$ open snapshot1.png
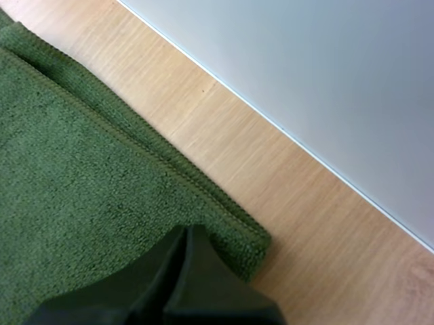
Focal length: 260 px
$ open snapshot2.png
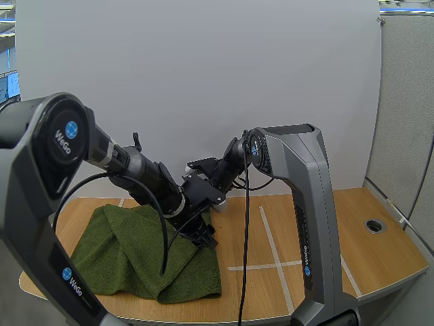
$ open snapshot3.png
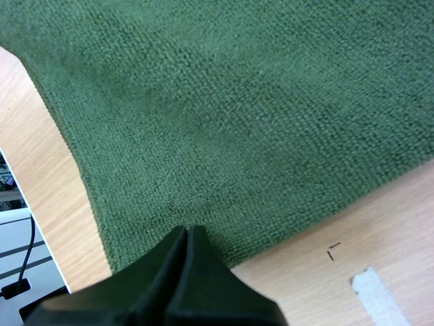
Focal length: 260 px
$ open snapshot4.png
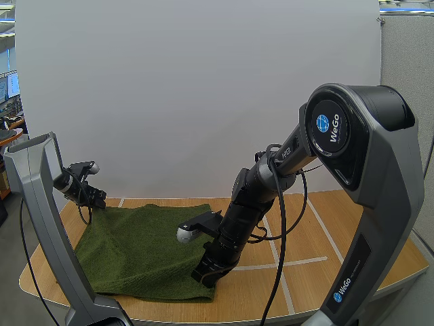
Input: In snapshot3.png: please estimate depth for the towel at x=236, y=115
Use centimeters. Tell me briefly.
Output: Its depth is about 11.0 cm.
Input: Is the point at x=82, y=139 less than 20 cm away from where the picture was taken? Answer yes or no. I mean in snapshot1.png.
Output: Yes
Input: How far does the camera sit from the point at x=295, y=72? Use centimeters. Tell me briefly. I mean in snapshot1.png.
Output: I'd say 13.6 cm.
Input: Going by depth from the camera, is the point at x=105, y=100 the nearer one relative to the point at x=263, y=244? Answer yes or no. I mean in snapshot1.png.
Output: No
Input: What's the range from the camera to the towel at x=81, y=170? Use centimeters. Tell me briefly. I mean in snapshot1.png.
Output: Approximately 13.7 cm.
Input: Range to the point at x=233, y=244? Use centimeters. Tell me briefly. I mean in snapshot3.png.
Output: It's about 11.1 cm away.
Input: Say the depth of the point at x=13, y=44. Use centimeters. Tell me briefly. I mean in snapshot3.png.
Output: About 15.0 cm from the camera.
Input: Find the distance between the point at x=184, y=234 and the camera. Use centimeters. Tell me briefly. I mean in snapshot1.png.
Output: About 10.3 cm.
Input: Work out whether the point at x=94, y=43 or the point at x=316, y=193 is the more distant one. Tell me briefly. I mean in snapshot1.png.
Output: The point at x=94, y=43 is farther.
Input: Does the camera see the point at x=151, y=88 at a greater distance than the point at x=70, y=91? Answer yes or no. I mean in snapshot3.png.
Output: No
